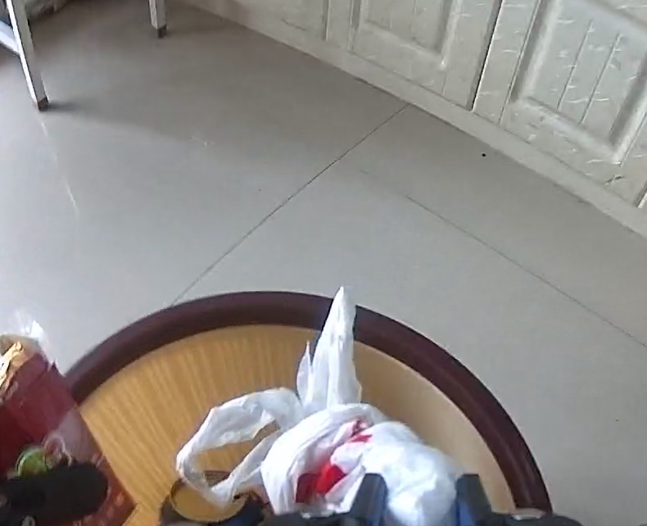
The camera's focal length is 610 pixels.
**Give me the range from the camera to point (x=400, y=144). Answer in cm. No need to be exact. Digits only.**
111

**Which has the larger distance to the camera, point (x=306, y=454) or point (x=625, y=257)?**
point (x=625, y=257)

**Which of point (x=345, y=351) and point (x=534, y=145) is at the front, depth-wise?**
point (x=345, y=351)

